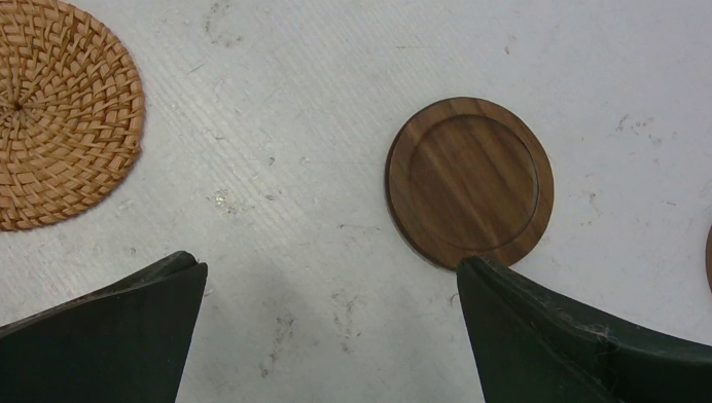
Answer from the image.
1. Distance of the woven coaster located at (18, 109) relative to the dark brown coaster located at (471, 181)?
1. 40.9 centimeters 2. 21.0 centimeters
2. 21.0 centimeters
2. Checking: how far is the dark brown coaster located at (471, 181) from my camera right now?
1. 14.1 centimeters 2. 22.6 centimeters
2. 22.6 centimeters
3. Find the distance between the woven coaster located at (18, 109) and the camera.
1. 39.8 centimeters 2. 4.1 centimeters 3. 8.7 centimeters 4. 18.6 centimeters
4. 18.6 centimeters
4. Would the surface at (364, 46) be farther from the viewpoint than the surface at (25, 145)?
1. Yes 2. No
1. Yes
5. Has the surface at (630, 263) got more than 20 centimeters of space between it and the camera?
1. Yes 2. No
1. Yes
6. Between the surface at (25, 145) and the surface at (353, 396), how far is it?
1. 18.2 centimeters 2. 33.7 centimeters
1. 18.2 centimeters
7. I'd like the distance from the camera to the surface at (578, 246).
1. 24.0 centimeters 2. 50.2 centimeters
1. 24.0 centimeters
